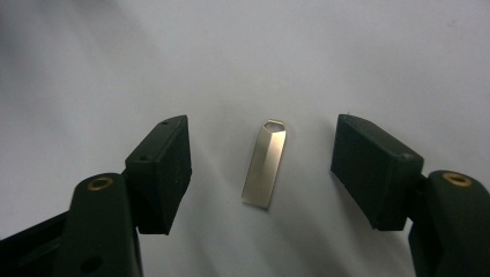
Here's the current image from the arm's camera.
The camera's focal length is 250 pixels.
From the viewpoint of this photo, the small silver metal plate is four inches away.
